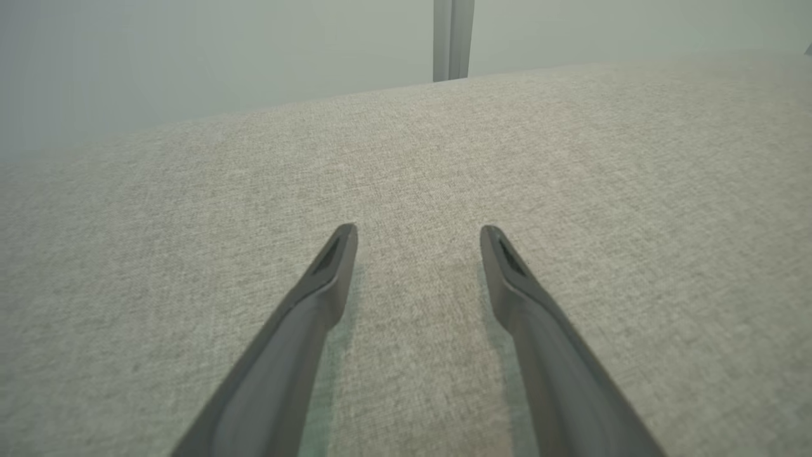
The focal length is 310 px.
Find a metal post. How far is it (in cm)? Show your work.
Location: (451, 39)
Edge pixels: (433, 40), (471, 40)
Span in pixels = 471 - 433 = 38 px
Physical span ~ 7.0 cm
Depth = focal length * physical span / span in pixels = 310 * 7.0 / 38 = 57.1 cm
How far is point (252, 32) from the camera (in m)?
0.451
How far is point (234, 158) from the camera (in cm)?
17.6
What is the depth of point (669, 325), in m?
0.093
